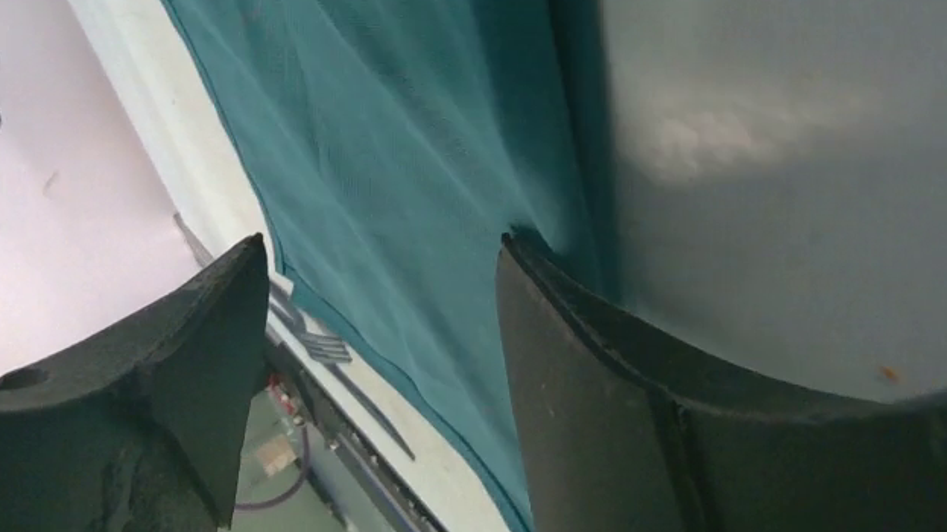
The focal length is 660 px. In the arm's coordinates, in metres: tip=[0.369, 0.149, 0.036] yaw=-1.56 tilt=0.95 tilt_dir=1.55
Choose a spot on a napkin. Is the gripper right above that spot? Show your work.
Napkin: at (348, 35)
Spot straight below the gripper: (464, 197)
Offset right in the image ~ -0.043 m
Offset up in the image ~ 0.023 m
Image right, in the arm's axes = (cos(yaw), sin(yaw)) = (cos(-1.56), sin(-1.56)) = (0.011, -1.000)
Image up, in the arm's axes = (-sin(yaw), cos(yaw)) = (1.000, 0.011)
Move = offset right * image right + offset up * image up = -0.043 * (0.011, -1.000) + 0.023 * (1.000, 0.011) = (0.023, 0.043) m
Goal = tip + move = (0.369, 0.149) + (0.023, 0.043) = (0.392, 0.192) m
Distance to move = sqrt(0.023**2 + 0.043**2) = 0.049 m
Lined up (within 0.02 m)? 0.049 >= 0.02, so no
